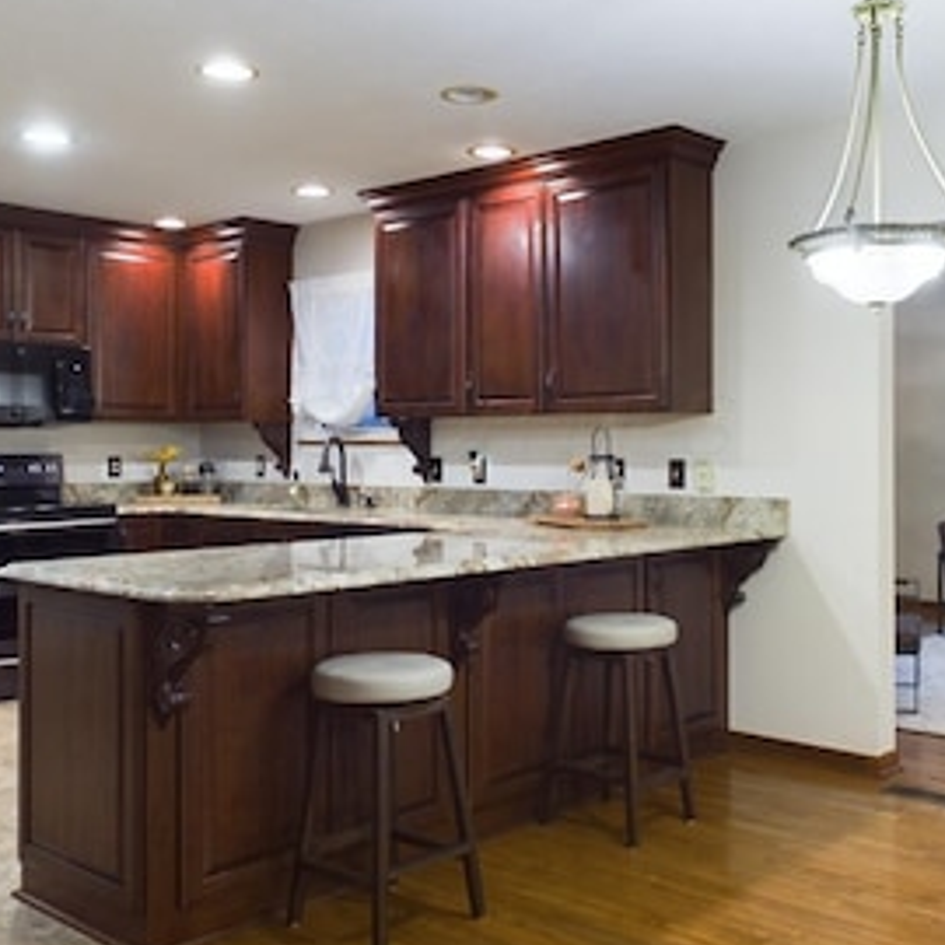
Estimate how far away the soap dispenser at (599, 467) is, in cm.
492.2
